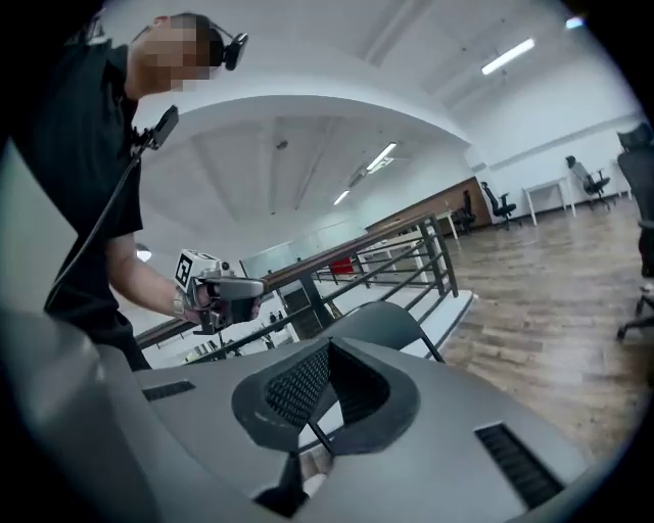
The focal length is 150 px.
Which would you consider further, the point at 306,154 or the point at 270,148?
the point at 306,154

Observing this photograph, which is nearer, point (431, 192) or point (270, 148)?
point (270, 148)

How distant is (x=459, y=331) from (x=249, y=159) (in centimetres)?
442.4

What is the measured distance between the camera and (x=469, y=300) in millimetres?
1188

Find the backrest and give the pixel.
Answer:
(384, 325)

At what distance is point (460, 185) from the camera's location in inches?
129.52

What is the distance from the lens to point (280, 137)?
255.4 centimetres

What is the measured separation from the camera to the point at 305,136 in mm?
2749

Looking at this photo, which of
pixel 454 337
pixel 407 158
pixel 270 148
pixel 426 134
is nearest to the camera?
pixel 454 337

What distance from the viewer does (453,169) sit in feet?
10.601

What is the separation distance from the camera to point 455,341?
36.53 inches

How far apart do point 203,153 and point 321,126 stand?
2.371 meters

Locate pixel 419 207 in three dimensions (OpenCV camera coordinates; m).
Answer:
(3.125, -1.915, 4.791)

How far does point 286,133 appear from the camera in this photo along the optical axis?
249.6 cm

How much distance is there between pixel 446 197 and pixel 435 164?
103.2 cm

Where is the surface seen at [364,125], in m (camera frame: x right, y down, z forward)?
(0.780, -3.139, 2.786)

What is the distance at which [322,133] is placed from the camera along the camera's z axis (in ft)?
9.173

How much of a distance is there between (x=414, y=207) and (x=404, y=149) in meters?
2.018
